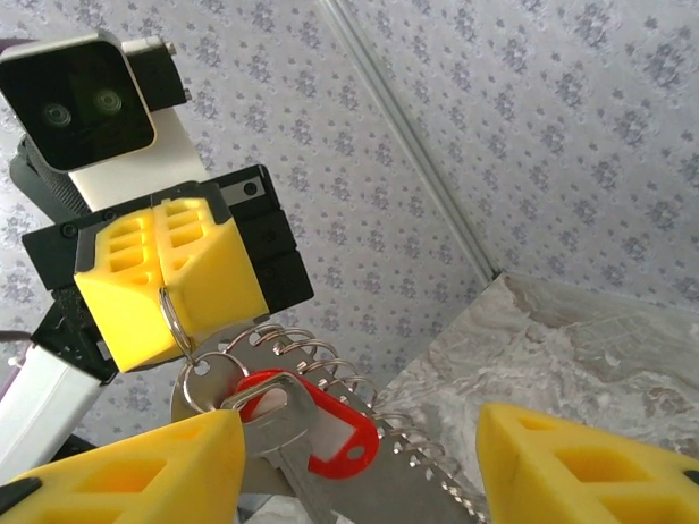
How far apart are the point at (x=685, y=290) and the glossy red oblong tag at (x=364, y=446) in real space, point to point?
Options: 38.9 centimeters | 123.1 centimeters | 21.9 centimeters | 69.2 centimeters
69.2 centimeters
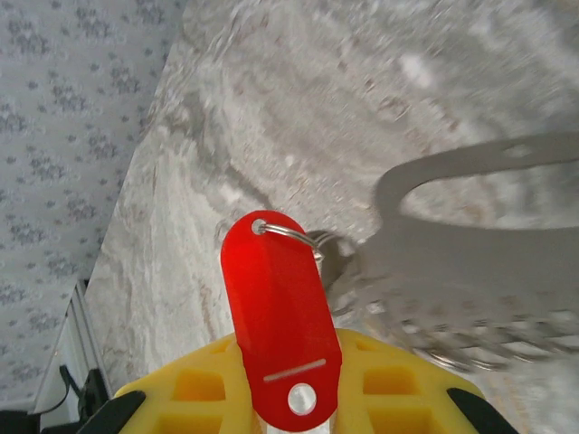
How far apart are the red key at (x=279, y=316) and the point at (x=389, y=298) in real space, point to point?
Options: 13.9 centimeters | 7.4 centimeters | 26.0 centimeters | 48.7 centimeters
13.9 centimeters
